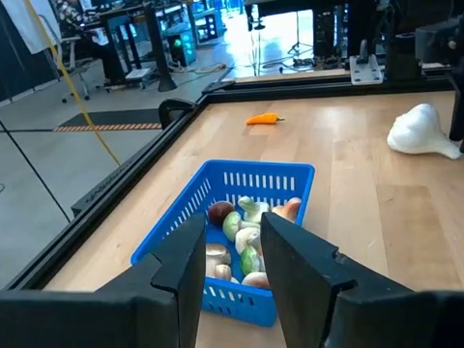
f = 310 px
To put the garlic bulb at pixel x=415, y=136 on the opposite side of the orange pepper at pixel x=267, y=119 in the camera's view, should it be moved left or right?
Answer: left
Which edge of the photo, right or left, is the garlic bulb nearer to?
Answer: right
